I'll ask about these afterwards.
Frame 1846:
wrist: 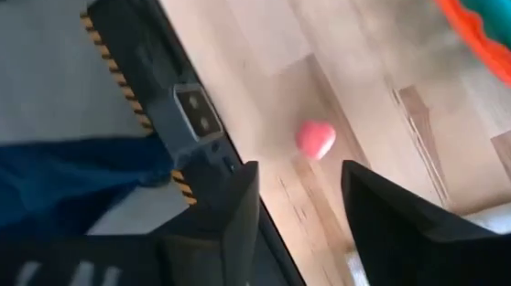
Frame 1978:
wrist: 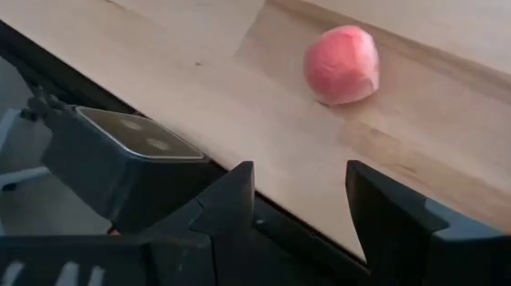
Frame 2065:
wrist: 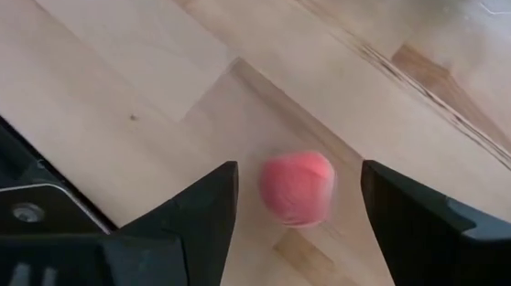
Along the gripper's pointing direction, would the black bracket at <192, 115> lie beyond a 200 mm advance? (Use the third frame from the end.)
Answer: No.
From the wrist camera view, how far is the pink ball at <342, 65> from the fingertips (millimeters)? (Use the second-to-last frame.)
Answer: 43 mm.
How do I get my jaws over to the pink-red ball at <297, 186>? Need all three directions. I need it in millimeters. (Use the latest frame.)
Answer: 3 mm left / 3 mm down / 5 mm back.
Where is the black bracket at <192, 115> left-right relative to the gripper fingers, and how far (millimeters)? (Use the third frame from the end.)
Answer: 70 mm left.
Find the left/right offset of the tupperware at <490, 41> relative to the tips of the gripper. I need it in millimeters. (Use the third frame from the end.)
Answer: 116 mm right.
